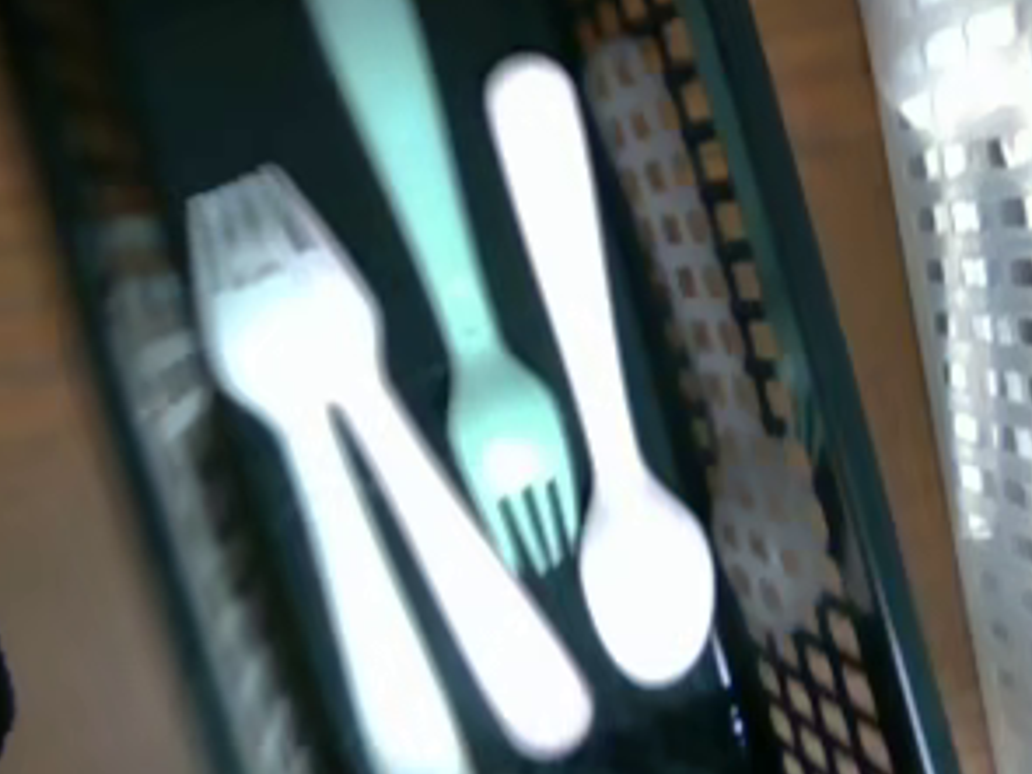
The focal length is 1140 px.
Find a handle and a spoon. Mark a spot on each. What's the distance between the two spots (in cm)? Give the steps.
Handle: pixel (358, 8), depth ≈ 27.2 cm
Spoon: pixel (648, 558), depth ≈ 28.2 cm
Offset in the image plane ≈ 15.2 cm
Depth offset = 28.2 - 27.2 = 1.0 cm
Total distance = sqrt(offset in the image plane^2 + depth offset^2) = sqrt(15.2^2 + 1.0^2) = 15.2 cm
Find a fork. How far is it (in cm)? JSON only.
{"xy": [267, 341], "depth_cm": 26.5}
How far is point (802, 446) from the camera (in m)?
0.224
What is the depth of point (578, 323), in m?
0.280
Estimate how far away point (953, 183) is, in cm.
28.0
